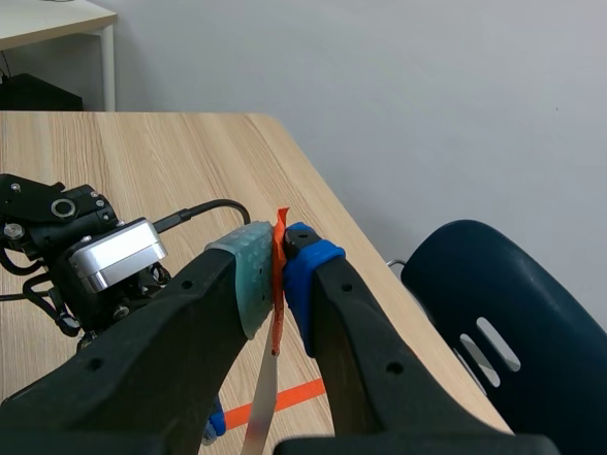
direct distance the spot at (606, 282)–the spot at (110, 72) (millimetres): 1585
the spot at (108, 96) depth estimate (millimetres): 1374
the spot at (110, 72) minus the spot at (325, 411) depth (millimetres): 843
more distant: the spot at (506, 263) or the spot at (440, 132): spot at (440, 132)
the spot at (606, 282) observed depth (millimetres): 1010
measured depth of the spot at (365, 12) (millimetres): 952
